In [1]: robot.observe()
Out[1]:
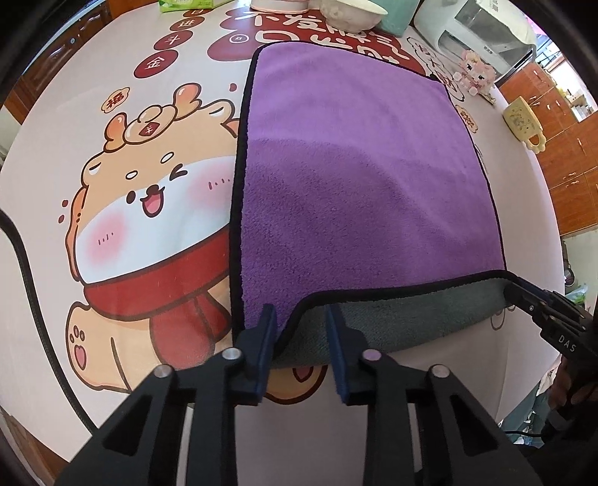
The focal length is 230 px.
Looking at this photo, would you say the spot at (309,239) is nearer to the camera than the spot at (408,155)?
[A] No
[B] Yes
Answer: [B] Yes
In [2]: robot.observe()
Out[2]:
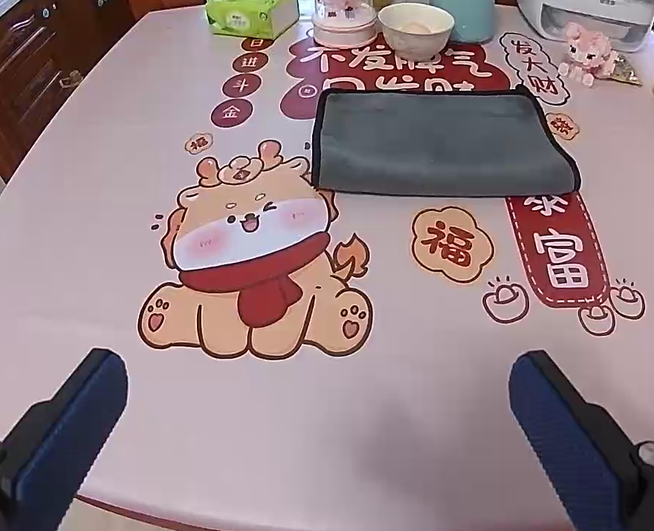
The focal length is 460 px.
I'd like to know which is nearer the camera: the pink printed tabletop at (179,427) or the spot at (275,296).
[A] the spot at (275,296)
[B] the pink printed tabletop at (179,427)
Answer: [B] the pink printed tabletop at (179,427)
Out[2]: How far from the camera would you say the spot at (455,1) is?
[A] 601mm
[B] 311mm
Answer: [A] 601mm
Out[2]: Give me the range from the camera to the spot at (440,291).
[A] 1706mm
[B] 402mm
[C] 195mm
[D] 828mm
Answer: [B] 402mm
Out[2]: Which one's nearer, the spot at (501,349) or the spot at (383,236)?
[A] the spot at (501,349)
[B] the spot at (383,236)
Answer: [A] the spot at (501,349)
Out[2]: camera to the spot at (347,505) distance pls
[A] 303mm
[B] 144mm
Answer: [A] 303mm
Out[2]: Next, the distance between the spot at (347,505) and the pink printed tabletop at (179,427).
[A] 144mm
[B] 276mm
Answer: [A] 144mm
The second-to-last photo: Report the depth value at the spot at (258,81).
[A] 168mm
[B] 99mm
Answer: [A] 168mm
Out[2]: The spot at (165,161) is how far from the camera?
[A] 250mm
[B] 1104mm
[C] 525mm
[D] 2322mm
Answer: [C] 525mm
